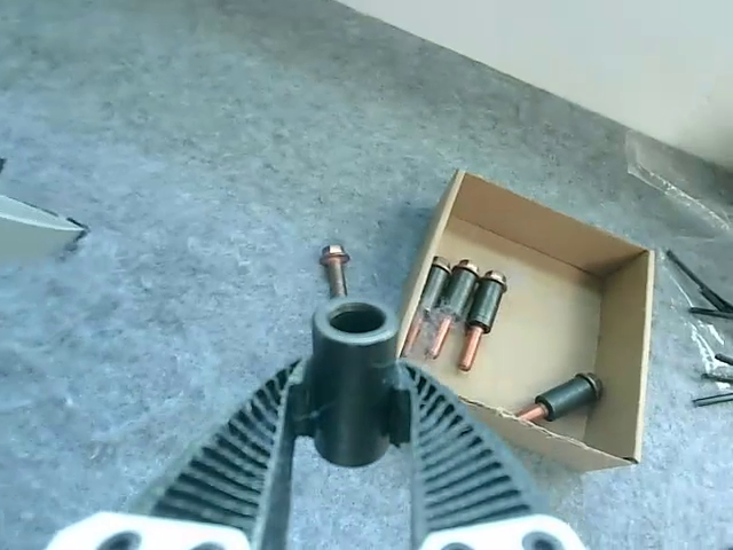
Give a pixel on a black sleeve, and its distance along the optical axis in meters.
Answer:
(353, 379), 0.110 meters

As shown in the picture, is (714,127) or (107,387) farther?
(714,127)

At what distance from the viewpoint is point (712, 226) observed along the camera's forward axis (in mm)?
416

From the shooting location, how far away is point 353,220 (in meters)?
0.378

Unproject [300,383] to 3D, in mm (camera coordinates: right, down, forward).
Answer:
(-18, 24, 115)

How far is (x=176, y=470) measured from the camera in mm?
87

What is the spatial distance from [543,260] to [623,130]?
0.630 feet

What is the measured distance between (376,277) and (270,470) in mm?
274

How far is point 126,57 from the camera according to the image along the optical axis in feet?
1.300

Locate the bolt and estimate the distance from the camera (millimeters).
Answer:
[335, 269], 344 millimeters

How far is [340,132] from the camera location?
0.412 metres

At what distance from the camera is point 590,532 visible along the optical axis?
317 mm

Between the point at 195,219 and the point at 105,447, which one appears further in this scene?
the point at 195,219

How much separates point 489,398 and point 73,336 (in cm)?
25.5

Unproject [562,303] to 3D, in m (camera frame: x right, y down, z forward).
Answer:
(0.137, 0.021, 0.386)

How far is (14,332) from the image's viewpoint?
0.290 m

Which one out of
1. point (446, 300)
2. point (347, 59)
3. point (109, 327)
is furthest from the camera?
point (347, 59)

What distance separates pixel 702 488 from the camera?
1.138ft

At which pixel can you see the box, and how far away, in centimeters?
(624, 345), 34.5 centimeters

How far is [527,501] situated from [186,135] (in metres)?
0.364
